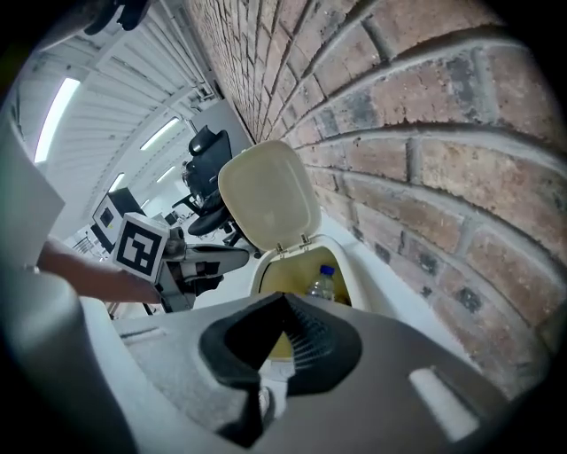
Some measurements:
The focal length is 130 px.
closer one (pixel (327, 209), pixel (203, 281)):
pixel (203, 281)
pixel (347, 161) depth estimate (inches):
8
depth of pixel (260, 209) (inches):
11
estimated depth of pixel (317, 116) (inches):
8
